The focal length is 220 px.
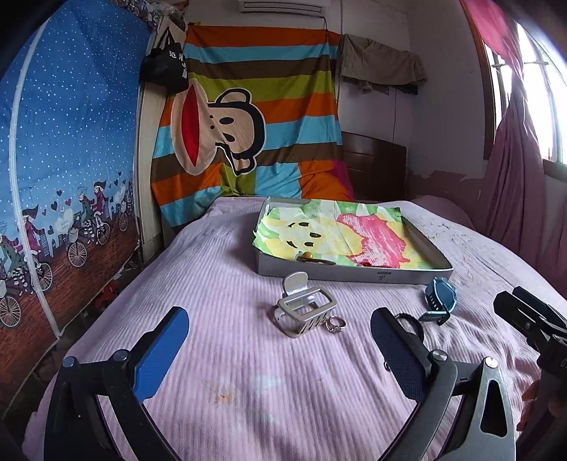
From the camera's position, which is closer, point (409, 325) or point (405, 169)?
point (409, 325)

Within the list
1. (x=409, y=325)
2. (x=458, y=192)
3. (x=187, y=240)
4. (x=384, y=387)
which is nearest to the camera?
(x=384, y=387)

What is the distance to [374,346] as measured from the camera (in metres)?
0.196

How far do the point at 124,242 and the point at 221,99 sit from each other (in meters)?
1.134

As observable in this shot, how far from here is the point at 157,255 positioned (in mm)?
1342

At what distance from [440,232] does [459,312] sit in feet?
0.960

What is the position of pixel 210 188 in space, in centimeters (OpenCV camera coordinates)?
(-40.0, -33.9, 118.5)

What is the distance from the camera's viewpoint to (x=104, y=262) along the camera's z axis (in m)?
0.711

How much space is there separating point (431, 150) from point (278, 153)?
119.8 centimetres

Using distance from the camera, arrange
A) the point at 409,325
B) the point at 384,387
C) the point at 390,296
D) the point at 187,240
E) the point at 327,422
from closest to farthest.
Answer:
the point at 327,422
the point at 384,387
the point at 409,325
the point at 390,296
the point at 187,240

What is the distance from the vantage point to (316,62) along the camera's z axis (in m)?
1.248

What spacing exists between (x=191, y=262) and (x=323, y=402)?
0.742 ft

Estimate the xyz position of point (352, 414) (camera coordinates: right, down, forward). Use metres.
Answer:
(0.054, 0.126, 0.122)

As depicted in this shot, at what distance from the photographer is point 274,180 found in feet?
4.130

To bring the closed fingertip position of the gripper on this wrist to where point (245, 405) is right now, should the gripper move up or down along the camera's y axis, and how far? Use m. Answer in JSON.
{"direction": "down", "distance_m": 0.077}

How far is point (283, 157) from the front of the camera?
1.339 meters

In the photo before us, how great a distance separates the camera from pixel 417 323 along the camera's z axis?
22.1 cm

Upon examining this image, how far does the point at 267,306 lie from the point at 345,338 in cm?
9.0

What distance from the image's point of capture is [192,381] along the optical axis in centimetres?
12.8

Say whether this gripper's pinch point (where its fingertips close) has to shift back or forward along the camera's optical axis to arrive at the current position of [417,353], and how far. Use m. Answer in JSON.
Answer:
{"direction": "back", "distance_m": 0.065}

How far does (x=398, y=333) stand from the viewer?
0.080 metres

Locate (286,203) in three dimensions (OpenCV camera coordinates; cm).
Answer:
(1.6, -10.2, 49.6)

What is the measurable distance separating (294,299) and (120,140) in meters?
1.029

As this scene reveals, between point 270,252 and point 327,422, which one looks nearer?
point 327,422

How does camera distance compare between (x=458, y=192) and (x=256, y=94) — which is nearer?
(x=458, y=192)

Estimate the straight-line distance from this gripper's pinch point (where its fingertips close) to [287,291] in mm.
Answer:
87

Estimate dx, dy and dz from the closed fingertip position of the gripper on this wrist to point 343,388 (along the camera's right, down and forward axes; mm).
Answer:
(53, 82, 18)
